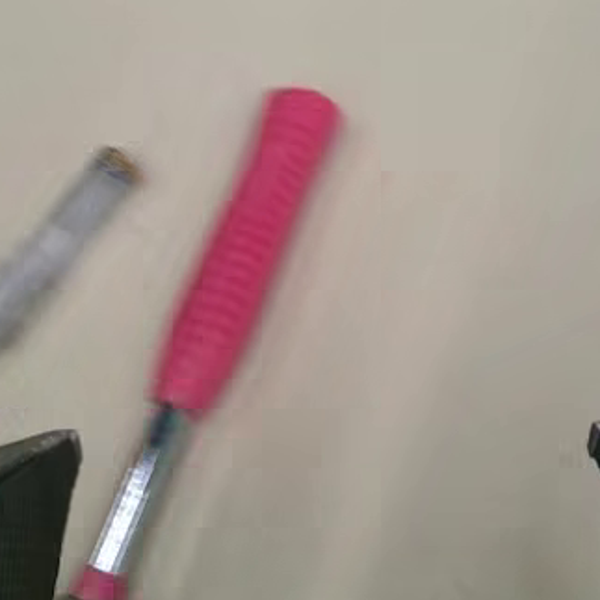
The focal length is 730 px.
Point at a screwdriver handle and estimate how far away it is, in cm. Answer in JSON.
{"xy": [221, 303], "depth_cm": 18.3}
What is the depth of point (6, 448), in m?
0.09
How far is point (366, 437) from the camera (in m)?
0.18
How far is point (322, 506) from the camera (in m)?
0.17
